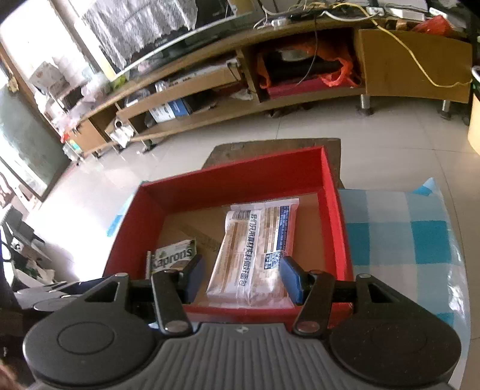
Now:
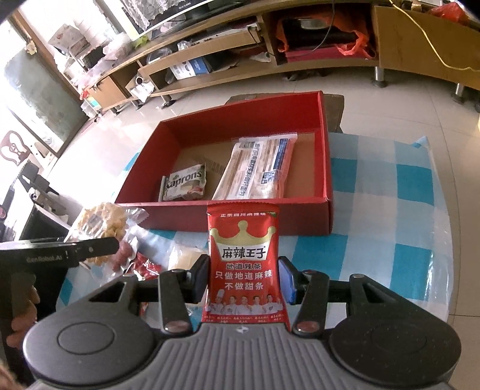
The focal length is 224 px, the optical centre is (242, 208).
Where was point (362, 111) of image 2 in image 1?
[352, 145]
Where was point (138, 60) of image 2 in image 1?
[116, 103]
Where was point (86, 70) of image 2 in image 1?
[66, 111]
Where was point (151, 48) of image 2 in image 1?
[129, 90]
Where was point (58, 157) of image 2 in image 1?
[42, 201]
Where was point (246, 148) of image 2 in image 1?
[241, 220]
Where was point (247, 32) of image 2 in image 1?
[227, 69]
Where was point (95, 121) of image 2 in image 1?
[77, 164]
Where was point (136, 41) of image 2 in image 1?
[115, 81]
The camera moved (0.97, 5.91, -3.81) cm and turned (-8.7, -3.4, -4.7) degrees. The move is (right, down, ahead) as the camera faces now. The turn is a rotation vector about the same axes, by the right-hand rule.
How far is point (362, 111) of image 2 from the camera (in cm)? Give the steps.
Same point in image 1: (352, 145)
Lens distortion: too large to triangulate
Depth by eye ≈ 63.2 cm
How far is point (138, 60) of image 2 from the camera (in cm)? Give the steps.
Same point in image 1: (116, 103)
Lens distortion: too large to triangulate
Depth by eye ≈ 88.7 cm
